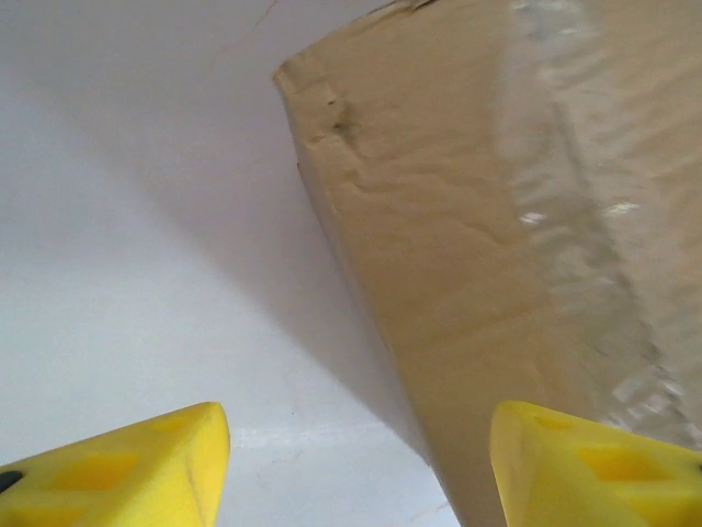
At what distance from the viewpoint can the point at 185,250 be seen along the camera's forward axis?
273 millimetres

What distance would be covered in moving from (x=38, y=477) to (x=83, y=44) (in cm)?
28.1

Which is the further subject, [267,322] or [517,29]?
[267,322]

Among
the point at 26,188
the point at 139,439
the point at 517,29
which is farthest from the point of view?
the point at 26,188

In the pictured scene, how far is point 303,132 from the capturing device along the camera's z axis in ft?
0.367

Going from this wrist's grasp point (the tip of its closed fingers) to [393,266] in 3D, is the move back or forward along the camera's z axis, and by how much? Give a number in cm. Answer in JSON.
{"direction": "forward", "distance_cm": 2.4}

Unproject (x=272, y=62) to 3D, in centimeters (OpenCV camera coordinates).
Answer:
(-5.0, -12.7, 27.1)

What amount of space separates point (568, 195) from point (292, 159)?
19.0 cm

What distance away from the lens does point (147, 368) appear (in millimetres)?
274

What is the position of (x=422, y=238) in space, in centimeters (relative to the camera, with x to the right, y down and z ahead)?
(1.9, -0.7, 11.8)

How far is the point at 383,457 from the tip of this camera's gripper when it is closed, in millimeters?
224

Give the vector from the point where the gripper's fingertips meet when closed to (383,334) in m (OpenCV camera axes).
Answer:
(0.007, -0.015, 0.028)

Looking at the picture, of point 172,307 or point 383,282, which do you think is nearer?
point 383,282

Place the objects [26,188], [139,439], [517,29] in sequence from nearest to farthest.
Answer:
[139,439] < [517,29] < [26,188]

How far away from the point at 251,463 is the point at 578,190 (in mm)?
260

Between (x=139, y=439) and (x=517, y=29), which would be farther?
(x=517, y=29)

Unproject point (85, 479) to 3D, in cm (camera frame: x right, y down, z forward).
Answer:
(-4.3, 3.5, 6.9)

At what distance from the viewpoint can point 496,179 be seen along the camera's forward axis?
0.118 m

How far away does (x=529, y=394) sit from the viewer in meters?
0.125

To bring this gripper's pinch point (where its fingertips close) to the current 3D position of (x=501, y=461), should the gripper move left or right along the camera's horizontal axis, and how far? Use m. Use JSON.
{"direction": "right", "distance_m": 0.029}

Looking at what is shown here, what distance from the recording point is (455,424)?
127mm

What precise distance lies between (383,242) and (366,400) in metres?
0.200

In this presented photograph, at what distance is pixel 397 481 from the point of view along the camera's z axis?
296 mm

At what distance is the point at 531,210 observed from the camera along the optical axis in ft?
0.394

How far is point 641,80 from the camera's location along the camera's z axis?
124 millimetres

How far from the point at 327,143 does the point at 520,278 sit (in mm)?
65

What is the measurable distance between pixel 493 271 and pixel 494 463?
50mm
